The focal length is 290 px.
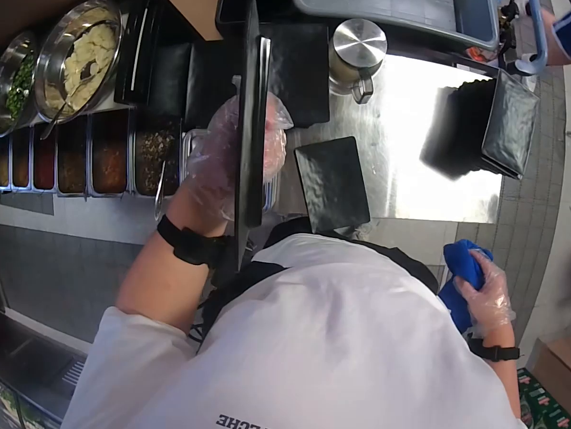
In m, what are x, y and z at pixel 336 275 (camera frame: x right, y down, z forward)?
(0.063, 0.076, 0.355)

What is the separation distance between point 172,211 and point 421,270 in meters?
0.357

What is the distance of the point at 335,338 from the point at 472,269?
342 millimetres

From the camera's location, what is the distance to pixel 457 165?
25.78 inches

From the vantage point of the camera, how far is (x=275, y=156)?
278 mm

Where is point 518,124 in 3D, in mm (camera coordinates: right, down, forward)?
(491, -192, 456)

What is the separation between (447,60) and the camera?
0.737 meters

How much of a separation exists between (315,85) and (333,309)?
1.209ft

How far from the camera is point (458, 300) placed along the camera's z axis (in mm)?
446

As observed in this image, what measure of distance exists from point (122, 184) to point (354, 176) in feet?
2.131

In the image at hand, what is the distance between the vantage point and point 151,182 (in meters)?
0.726

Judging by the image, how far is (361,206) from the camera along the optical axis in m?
0.639

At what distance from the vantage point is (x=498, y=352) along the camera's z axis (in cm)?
35.0

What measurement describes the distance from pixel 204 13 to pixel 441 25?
2.117ft

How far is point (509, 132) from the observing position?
1.512 feet

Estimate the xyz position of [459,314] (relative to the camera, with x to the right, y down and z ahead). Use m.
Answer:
(0.312, 0.185, 0.444)

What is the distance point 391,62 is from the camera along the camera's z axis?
54.18 inches

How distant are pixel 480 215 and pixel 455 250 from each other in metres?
0.267
